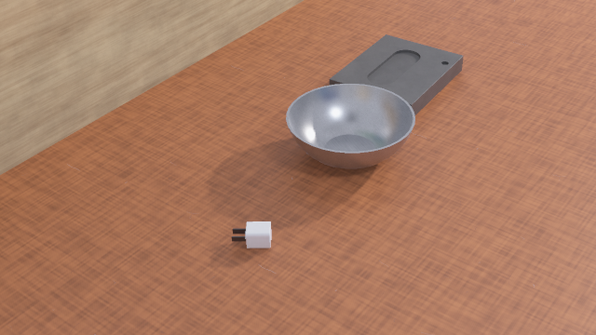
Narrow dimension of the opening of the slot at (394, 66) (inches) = 1.6
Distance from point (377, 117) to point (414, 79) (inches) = 4.2
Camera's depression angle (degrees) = 36
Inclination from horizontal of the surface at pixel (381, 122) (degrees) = 46
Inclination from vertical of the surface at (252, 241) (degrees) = 1
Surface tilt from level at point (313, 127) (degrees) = 44
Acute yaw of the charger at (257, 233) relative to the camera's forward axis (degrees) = 89
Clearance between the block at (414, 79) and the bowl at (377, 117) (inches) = 1.3
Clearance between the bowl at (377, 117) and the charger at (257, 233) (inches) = 4.4
